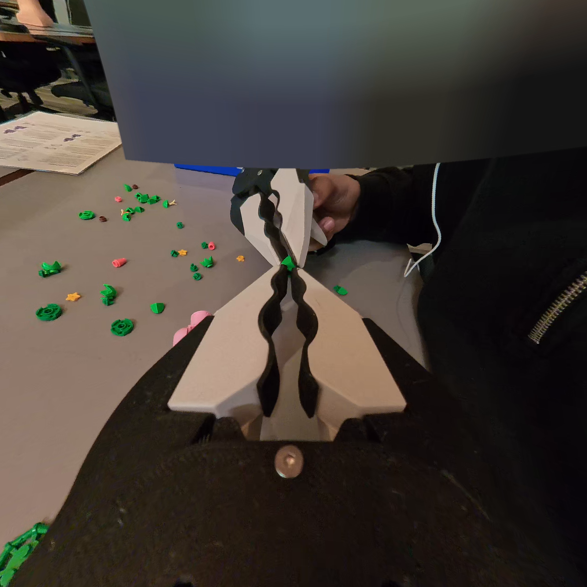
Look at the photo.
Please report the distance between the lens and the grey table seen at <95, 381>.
About 18.1 cm.
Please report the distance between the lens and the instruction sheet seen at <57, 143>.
About 44.7 cm.
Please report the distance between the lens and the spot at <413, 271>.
About 33.7 cm.
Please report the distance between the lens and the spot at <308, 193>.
About 17.6 cm.
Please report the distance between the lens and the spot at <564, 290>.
About 13.2 cm.
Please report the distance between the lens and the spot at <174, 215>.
About 34.5 cm.
